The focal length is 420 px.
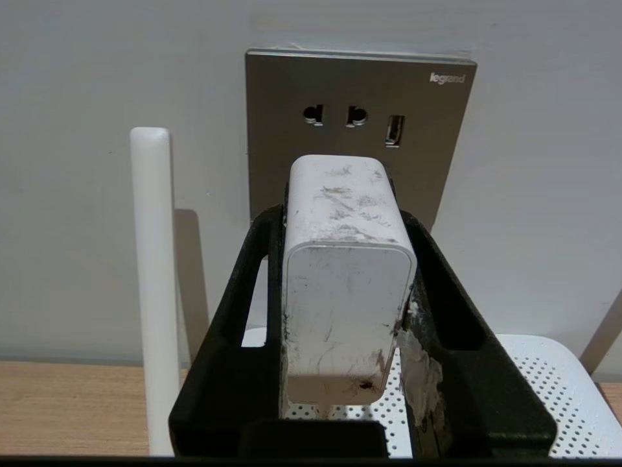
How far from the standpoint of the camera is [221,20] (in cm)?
15.2

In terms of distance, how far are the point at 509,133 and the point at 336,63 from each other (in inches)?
3.19

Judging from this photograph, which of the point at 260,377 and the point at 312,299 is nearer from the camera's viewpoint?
the point at 260,377

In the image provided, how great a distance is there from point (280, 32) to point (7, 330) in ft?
0.754

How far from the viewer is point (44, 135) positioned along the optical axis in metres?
0.175

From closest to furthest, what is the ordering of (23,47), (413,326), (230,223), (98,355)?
1. (413,326)
2. (23,47)
3. (230,223)
4. (98,355)

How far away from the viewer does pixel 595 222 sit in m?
0.206

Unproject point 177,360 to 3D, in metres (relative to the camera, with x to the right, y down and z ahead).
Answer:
(-0.054, 0.051, 0.166)

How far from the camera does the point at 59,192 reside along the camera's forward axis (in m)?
0.190

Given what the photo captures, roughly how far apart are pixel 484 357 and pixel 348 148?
0.356 feet

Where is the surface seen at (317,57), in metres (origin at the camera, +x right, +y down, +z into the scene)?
(0.002, -0.063, 0.152)

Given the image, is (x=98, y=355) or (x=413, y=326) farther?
(x=98, y=355)

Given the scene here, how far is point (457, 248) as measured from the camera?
213mm

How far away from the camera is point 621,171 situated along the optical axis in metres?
0.192

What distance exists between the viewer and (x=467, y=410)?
0.240 feet

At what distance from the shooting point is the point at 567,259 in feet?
0.720

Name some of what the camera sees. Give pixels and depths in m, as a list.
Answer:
- adapter [345, 285]: 0.099 m
- grey wall socket [359, 96]: 0.160 m
- upright antenna [151, 272]: 0.152 m
